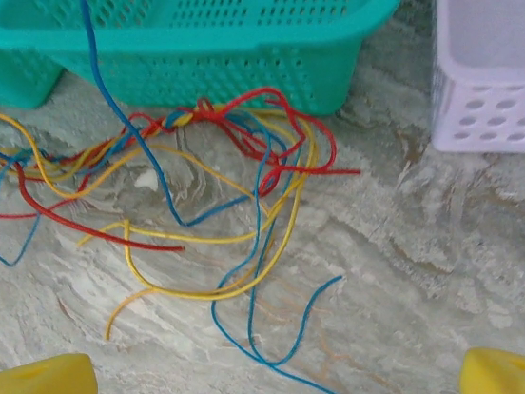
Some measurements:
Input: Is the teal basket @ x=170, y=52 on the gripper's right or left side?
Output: left
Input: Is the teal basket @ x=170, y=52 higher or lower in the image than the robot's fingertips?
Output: Higher.
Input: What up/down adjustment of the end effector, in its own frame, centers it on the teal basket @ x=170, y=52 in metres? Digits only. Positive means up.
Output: +0.073
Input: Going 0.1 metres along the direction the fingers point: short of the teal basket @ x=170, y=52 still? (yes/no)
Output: Yes.
